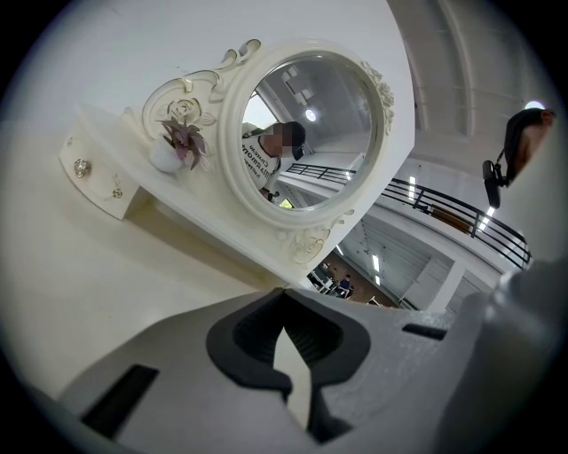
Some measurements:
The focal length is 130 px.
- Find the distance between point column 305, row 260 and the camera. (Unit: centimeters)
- Its depth is about 50 cm.
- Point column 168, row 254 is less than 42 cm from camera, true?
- Yes
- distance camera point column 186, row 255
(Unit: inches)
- That's 9 in.
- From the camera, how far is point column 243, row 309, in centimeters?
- It's about 7 cm away.
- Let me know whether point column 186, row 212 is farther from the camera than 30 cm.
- No
